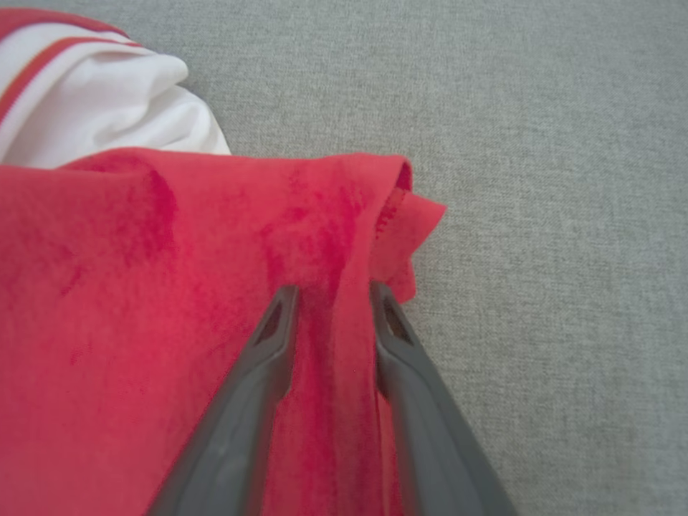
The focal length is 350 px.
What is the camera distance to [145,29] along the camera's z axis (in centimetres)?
17.7

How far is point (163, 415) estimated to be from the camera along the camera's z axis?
0.342ft

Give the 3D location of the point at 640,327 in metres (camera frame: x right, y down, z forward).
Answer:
(0.104, 0.024, 0.119)

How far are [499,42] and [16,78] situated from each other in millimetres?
190

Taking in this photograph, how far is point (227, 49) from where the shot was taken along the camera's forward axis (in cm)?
17.0

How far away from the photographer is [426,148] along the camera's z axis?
146mm

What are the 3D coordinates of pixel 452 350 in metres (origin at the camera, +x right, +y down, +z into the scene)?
(0.037, 0.032, 0.118)

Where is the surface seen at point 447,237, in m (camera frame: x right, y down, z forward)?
(0.039, -0.007, 0.132)

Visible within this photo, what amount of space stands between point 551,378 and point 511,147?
9.1 centimetres

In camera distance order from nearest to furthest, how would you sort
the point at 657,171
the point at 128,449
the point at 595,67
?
the point at 128,449 → the point at 657,171 → the point at 595,67

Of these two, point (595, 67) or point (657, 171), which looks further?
point (595, 67)

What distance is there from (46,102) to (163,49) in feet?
0.239

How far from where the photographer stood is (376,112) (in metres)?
0.153

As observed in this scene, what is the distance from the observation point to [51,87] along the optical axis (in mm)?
112

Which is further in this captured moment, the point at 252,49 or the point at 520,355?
the point at 252,49

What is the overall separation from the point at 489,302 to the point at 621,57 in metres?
0.143

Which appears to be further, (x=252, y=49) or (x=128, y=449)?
(x=252, y=49)

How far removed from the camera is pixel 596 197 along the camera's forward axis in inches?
5.38

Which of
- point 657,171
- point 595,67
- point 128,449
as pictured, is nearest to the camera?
point 128,449

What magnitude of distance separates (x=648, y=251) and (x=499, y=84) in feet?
0.301

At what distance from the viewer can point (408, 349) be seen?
82mm

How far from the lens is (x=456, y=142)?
0.483 feet

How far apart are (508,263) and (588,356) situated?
0.041 meters
